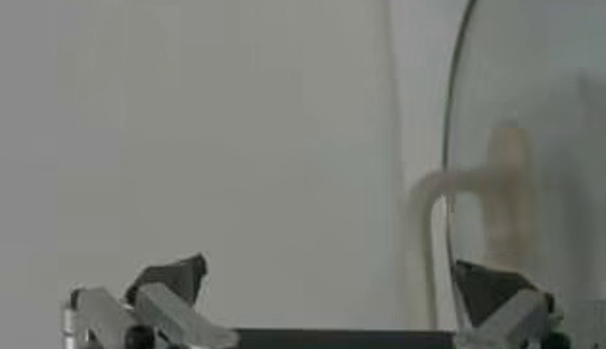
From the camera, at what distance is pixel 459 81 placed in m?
0.358

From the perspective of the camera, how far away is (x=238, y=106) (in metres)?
0.479

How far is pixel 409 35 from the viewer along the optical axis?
43.6 centimetres

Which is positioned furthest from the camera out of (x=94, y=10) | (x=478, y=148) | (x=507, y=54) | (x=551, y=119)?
(x=94, y=10)

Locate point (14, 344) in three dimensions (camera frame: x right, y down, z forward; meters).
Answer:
(-0.217, 0.127, 0.487)

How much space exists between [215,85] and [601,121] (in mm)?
306

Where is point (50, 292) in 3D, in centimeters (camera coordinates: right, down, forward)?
(-19.0, 8.8, 48.5)

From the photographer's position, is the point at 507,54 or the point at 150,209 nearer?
the point at 507,54

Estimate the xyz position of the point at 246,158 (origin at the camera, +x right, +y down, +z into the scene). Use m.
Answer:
(-0.043, -0.013, 0.484)

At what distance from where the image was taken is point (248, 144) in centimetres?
48.3

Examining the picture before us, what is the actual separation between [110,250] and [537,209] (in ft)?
1.054

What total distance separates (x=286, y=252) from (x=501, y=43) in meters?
0.257

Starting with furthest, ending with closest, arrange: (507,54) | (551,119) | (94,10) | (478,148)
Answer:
(94,10)
(478,148)
(507,54)
(551,119)

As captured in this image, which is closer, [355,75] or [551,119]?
[551,119]

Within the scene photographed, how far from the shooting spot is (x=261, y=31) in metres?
0.473

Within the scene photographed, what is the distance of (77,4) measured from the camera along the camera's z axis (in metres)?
0.460

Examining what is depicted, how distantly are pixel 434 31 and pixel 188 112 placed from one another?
19.5 centimetres

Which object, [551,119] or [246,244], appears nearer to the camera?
[551,119]

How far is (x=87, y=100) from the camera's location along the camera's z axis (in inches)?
18.49

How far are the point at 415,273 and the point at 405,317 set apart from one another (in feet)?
0.131

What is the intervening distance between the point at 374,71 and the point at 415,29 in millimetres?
69

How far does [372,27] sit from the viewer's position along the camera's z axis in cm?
47.8

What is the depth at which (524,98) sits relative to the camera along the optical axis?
284 mm
